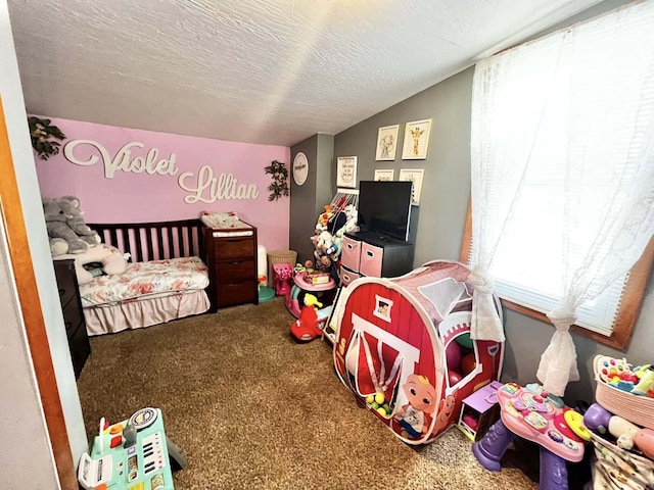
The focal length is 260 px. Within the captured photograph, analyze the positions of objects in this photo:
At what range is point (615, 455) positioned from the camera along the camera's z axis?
100 centimetres

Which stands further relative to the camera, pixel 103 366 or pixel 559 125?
pixel 103 366

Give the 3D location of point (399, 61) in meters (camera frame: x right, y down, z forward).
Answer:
(0.45, -1.15, 1.66)

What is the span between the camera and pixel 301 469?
51.6 inches

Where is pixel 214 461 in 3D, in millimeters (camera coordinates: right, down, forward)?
(-566, 1088, 1326)

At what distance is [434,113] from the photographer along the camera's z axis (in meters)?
2.00

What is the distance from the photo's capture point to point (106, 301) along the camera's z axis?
2.29 m

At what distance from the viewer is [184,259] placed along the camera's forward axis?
3053mm

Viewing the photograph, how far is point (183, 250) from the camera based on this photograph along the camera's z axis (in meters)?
3.22

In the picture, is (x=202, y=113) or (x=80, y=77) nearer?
(x=80, y=77)

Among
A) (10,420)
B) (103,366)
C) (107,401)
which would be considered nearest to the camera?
(10,420)

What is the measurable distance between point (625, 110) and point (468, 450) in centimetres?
182

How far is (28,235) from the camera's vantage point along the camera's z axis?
2.48 ft

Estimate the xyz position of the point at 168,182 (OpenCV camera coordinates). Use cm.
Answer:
(-181, -71, 301)

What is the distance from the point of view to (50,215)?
223 centimetres

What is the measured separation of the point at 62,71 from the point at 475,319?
9.69ft

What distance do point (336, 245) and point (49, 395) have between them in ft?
6.92

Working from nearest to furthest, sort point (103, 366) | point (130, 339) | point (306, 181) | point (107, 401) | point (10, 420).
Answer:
point (10, 420), point (107, 401), point (103, 366), point (130, 339), point (306, 181)

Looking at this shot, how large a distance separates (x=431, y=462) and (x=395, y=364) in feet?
1.58

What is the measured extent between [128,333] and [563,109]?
3.53m

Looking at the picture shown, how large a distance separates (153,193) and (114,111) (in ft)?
2.93

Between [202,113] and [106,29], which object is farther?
[202,113]

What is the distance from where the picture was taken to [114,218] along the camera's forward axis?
112 inches
